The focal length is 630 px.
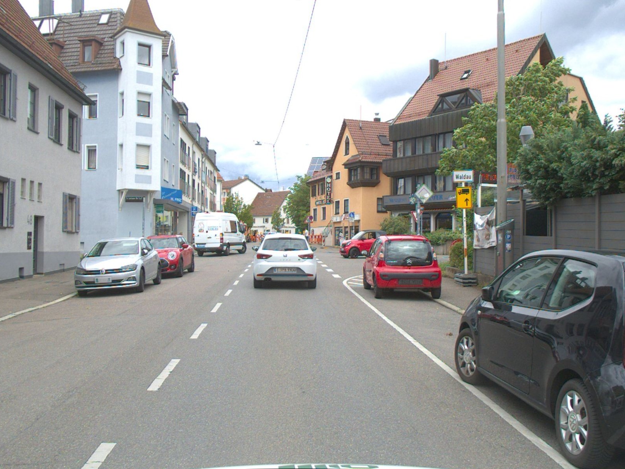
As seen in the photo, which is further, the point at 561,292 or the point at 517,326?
the point at 517,326

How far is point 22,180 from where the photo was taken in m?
19.7

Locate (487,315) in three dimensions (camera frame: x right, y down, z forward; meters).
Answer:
(1.75, 0.78, 6.38)

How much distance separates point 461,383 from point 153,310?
742cm

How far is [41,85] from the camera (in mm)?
21342

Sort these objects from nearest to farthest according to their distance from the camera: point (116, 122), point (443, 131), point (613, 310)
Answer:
1. point (613, 310)
2. point (116, 122)
3. point (443, 131)

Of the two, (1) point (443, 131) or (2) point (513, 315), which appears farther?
(1) point (443, 131)

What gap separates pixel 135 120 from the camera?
3830 cm

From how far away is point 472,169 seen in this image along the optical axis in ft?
59.7

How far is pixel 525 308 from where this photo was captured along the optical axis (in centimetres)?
560

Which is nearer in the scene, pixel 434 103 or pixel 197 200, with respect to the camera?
pixel 434 103

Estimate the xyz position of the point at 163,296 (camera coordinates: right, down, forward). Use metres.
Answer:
(-3.63, 1.44, 15.31)

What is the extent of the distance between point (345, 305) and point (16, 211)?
11.8m

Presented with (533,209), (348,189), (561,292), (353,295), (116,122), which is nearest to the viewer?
(561,292)

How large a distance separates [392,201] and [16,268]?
116 feet

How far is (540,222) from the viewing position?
1675 centimetres

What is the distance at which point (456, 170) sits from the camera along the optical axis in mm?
18148

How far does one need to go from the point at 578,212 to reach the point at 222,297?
781 cm

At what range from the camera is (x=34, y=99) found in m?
21.1

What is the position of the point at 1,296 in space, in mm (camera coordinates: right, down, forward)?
(-7705, 1474, 15434)

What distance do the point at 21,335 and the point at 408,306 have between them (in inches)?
300

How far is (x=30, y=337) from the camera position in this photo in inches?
381

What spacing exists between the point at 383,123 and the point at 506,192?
47.4m
